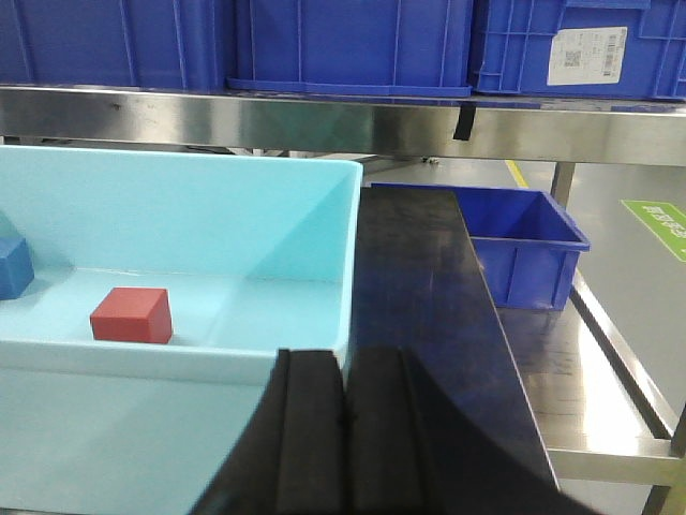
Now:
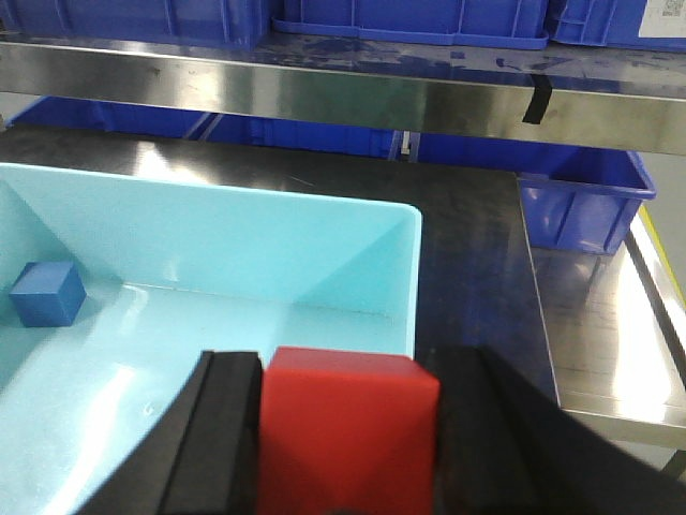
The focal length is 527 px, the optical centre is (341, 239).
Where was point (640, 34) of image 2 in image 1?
[549, 83]
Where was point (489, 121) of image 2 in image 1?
[424, 141]
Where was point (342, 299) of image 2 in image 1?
[293, 269]
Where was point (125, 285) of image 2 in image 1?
[76, 269]
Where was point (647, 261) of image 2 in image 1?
[595, 313]
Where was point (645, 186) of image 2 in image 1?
[579, 239]
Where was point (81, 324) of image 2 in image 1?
[28, 298]
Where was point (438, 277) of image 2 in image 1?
[386, 258]
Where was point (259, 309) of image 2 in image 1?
[212, 282]
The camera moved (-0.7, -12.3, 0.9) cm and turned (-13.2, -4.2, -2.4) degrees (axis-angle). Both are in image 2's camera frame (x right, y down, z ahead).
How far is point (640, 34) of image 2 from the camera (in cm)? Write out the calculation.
In image 1: (549, 83)
Lens distortion: small
Without the rotation = (549, 83) rotated by (13.2, 4.2, 2.4) degrees = (630, -59)
Shift in y = -59 - 34 = -93 px
Pixels from centre = -59 - 239 = -298 px
Depth = (focal length * move down - pixels from centre * move ahead) / shift = (527 * (-12.3) - (-298) * 0.9) / (-93) = (-6482.1 - (-268.2)) / (-93) = -6213.9 / (-93) = 66.8 cm
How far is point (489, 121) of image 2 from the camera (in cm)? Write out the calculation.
In image 1: (424, 141)
Lens distortion: small
Without the rotation = (424, 141) rotated by (13.2, 4.2, 2.4) degrees = (479, 9)
Shift in y = 9 - 121 = -112 px
Pixels from centre = 9 - 239 = -230 px
Depth = (focal length * move down - pixels from centre * move ahead) / shift = (527 * (-12.3) - (-230) * 0.9) / (-112) = (-6482.1 - (-207)) / (-112) = -6275.1 / (-112) = 56.0 cm
